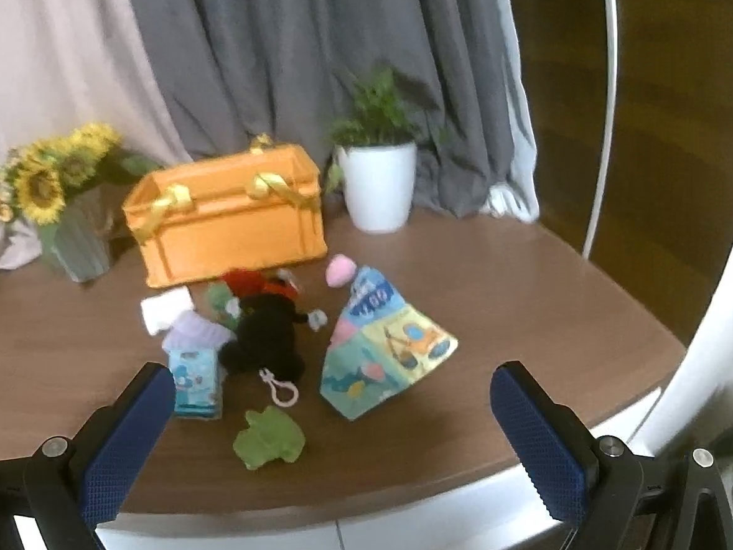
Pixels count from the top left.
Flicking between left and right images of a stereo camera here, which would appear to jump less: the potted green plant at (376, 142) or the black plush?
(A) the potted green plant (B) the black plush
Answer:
(A)
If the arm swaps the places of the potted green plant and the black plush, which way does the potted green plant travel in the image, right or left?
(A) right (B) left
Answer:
(B)
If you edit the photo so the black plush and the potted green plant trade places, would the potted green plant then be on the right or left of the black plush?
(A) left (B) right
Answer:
(A)
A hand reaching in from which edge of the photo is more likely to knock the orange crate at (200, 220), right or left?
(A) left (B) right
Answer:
(A)
